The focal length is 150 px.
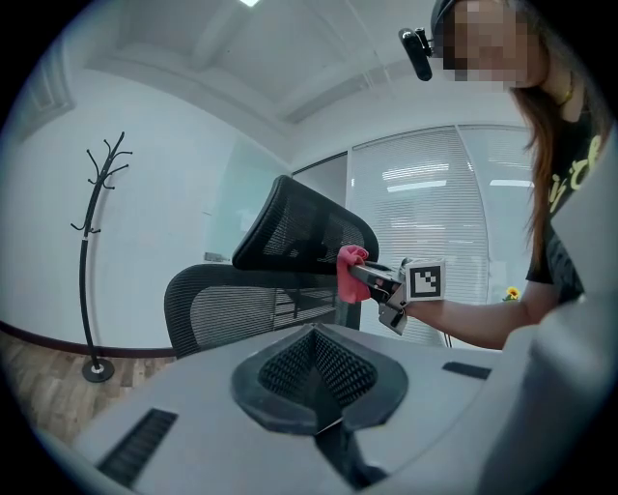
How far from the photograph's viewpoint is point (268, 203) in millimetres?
176

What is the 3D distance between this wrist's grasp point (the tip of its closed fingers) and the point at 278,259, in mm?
144

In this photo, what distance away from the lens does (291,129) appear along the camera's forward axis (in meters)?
2.104

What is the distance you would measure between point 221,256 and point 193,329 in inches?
51.77

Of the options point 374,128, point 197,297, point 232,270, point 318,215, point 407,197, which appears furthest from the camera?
point 374,128

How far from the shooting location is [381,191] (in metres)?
1.163

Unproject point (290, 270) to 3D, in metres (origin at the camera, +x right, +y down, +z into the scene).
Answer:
(-0.038, 0.040, 0.270)

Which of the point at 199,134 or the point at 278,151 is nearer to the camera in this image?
the point at 199,134

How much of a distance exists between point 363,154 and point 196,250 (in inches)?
74.22

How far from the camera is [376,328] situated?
40.57 inches

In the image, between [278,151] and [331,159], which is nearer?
[331,159]

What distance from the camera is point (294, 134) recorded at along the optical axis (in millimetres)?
2095

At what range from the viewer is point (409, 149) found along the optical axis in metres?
1.027

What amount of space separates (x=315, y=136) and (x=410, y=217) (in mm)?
1722

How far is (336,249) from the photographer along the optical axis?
350 mm

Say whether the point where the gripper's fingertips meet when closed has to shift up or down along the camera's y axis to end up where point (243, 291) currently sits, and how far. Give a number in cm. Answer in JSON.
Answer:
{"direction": "down", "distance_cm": 2.6}

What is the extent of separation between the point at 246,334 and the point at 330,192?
5.076 ft

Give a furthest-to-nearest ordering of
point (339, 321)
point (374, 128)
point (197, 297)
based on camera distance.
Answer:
point (374, 128) → point (339, 321) → point (197, 297)

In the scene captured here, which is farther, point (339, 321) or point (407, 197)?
point (407, 197)

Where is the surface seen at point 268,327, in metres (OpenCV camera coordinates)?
(-0.087, 0.163, 0.275)

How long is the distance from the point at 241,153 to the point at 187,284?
1.775m

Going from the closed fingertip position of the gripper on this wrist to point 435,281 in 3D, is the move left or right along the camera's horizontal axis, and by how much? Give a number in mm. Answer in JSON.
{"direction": "right", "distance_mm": 202}

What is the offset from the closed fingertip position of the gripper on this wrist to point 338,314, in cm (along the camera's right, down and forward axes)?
(8.2, 16.3, 34.0)

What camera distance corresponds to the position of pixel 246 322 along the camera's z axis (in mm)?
244

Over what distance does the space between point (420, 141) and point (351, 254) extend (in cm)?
149.2

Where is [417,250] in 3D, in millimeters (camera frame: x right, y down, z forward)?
(786, 16, 936)

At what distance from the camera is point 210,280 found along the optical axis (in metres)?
0.211
